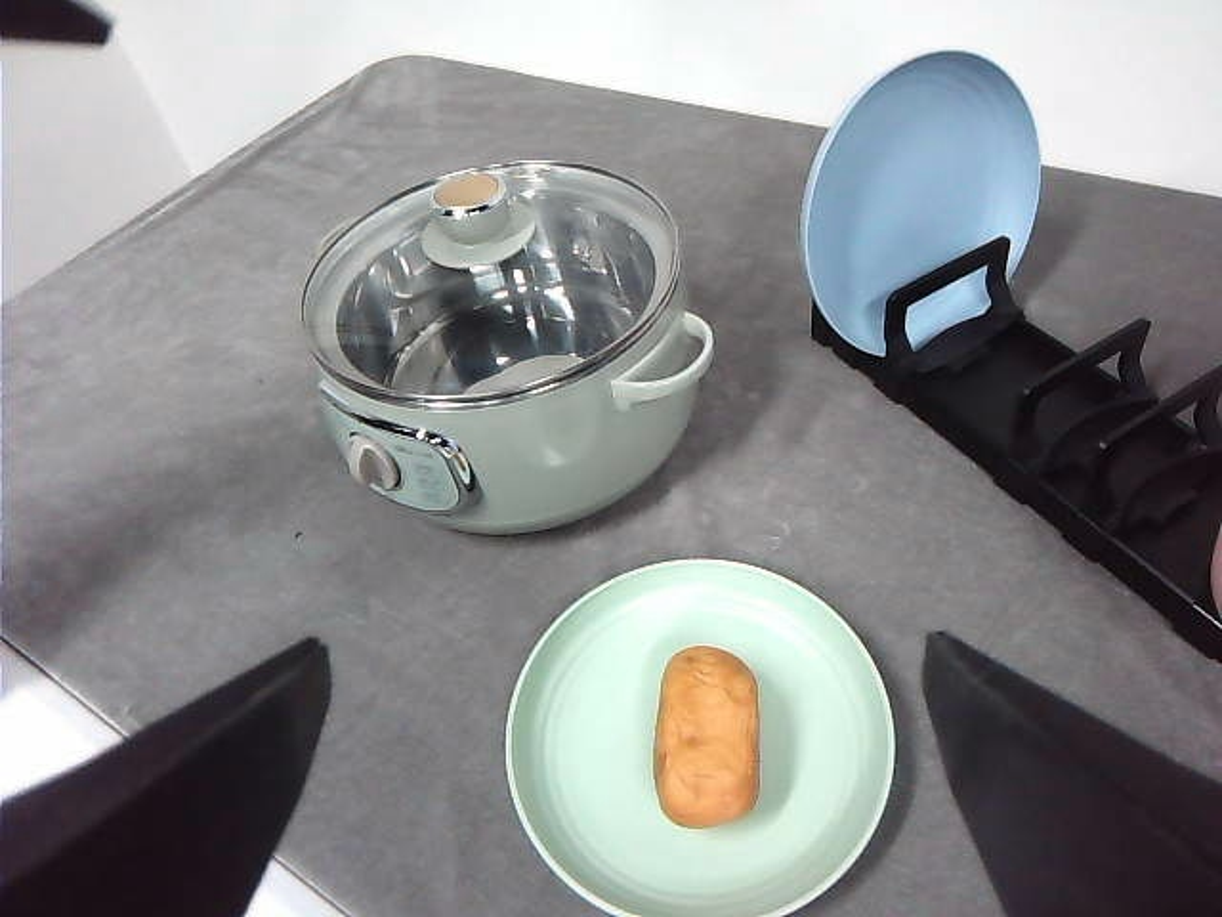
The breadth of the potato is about 5 centimetres.
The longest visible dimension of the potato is 9 centimetres.
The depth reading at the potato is 41 centimetres.
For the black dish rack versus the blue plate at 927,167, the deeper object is the blue plate.
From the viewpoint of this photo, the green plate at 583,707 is 48 centimetres away.
